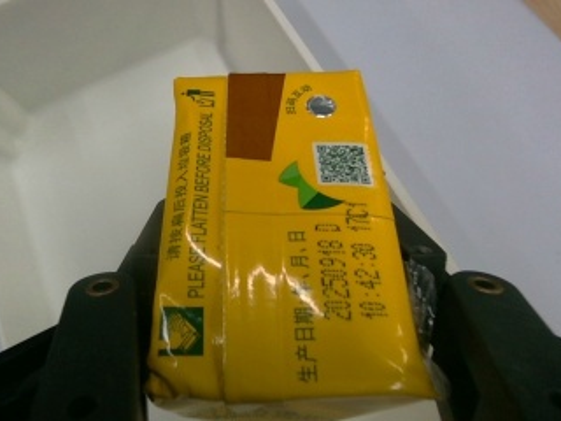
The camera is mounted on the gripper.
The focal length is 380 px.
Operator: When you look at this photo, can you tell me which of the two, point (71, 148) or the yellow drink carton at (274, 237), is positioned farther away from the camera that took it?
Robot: Point (71, 148)
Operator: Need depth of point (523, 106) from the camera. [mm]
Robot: Approximately 263 mm
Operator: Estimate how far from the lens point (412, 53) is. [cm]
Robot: Approximately 28.0 cm
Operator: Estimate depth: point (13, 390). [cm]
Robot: Approximately 5.9 cm
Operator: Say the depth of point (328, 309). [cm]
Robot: Approximately 6.9 cm
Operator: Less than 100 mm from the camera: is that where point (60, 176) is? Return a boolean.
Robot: False
